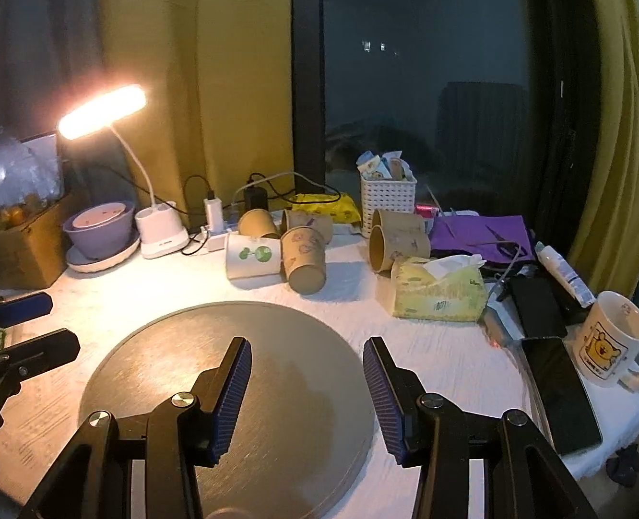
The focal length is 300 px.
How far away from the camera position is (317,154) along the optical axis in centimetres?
61.6

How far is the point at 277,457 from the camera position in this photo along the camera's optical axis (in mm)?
206

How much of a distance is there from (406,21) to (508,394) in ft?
2.64

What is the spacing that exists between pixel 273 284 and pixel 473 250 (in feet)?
1.10

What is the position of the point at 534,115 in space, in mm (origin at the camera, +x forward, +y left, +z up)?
(749, -769, 514)

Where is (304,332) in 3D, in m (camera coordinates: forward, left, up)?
(0.345, 0.018, -0.087)

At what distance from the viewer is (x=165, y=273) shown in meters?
0.47

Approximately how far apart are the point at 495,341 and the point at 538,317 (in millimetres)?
81

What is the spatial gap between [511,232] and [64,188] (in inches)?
37.38

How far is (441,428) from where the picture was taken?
6.3 centimetres

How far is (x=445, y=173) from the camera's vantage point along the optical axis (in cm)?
78.8

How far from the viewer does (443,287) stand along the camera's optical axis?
335 mm

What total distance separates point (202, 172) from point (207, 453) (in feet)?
1.91

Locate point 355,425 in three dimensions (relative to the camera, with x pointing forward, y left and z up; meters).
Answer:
(0.235, -0.034, -0.149)

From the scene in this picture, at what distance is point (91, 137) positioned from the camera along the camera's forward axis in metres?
0.45

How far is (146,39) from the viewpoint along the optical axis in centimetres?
34.8

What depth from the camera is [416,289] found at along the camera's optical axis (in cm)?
34.3

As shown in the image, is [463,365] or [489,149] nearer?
[463,365]

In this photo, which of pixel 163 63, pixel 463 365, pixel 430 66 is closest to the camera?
pixel 463 365

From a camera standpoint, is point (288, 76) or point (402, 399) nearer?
point (402, 399)

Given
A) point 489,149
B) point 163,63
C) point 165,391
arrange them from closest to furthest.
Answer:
point 165,391 < point 163,63 < point 489,149

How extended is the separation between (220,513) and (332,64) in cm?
75.1

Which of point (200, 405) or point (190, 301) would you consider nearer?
point (200, 405)
